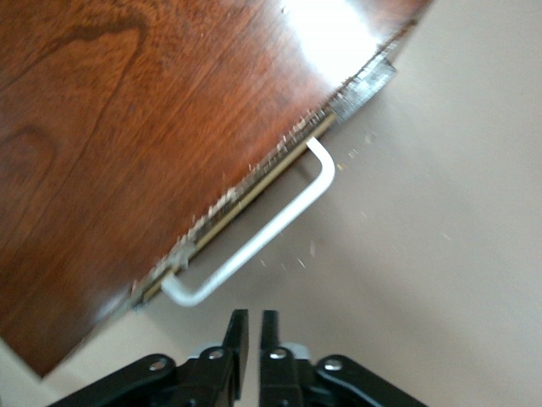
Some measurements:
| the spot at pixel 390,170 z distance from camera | 14.5in. |
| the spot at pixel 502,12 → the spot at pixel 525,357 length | 14.8in. |
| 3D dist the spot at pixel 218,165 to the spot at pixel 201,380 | 4.4in. |
